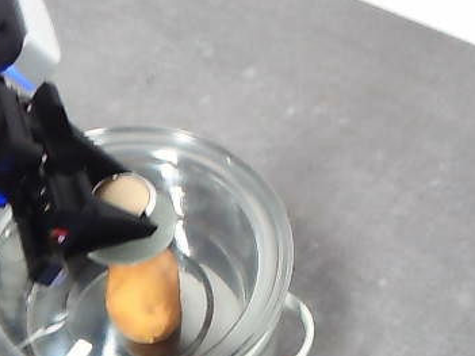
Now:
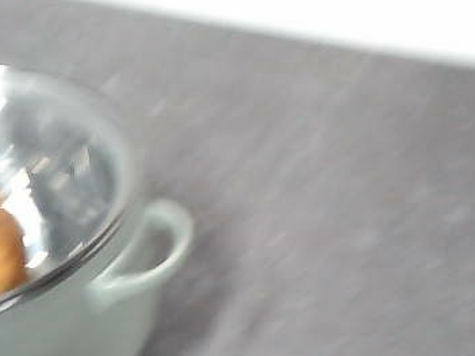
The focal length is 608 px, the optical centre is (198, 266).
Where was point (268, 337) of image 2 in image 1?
out of view
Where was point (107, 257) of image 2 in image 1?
[248, 347]
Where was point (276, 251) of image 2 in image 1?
[380, 294]
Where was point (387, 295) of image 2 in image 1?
out of view
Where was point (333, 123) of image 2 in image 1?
[460, 155]
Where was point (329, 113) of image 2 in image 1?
[459, 141]
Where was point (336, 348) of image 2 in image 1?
out of view
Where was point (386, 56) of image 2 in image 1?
out of view
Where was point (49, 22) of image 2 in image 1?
out of view
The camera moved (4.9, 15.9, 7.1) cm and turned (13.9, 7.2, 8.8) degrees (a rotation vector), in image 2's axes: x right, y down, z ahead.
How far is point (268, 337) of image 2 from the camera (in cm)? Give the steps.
In image 1: out of view, so can't triangulate
Estimated depth ≈ 44.3 cm
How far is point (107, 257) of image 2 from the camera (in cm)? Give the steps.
In image 1: (248, 347)
Lens distortion: small
Without the rotation = (248, 347) rotated by (-13.9, -7.2, -8.8) degrees = (196, 501)
Shift in y = 501 - 257 = 244 px
Pixels from centre = 501 - 266 = 235 px
Depth = (focal length · move down - pixels from centre · move ahead) / shift = (608 · 15.9 - 235 · 7.1) / 244 = (9667.2 - 1668.5) / 244 = 7998.7 / 244 = 32.8 cm
